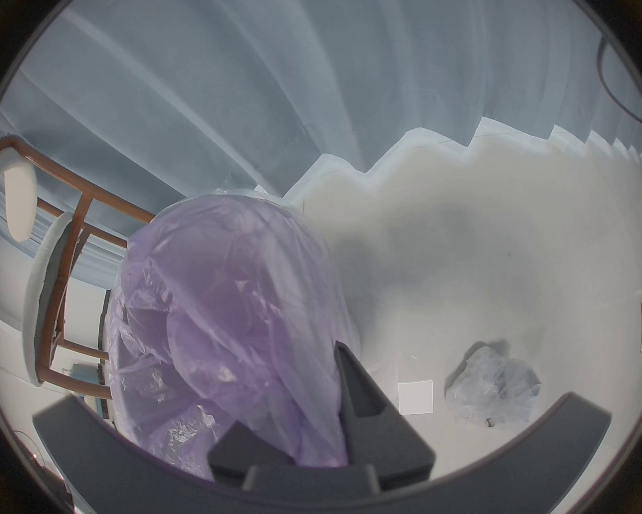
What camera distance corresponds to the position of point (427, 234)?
0.874 feet

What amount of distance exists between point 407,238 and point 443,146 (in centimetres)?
22.6

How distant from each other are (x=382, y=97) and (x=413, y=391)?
0.44 m

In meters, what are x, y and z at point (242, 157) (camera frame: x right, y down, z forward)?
(-0.144, -0.183, 0.288)

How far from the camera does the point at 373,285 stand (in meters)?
0.28

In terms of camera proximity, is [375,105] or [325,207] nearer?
[375,105]

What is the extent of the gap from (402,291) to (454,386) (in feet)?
0.50

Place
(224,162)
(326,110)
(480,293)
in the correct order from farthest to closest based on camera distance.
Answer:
(224,162), (326,110), (480,293)

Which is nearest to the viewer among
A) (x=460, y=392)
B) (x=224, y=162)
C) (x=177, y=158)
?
(x=460, y=392)

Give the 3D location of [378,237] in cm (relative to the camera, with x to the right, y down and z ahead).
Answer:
(9.9, -3.5, 30.5)

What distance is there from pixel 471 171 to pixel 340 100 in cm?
26.3

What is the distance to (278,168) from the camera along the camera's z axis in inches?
13.32

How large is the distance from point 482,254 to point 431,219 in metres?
0.10

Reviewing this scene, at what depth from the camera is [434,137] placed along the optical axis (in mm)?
308

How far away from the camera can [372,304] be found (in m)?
0.27

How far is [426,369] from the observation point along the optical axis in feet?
0.66

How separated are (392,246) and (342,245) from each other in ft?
0.30

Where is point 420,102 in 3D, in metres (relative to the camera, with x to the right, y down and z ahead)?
(0.189, -0.292, 0.248)

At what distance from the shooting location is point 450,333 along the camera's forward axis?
204 millimetres

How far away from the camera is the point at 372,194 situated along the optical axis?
33.8cm

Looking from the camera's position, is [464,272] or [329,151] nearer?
[464,272]

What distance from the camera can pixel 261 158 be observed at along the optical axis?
305 millimetres

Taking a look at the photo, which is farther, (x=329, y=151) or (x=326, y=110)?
(x=329, y=151)
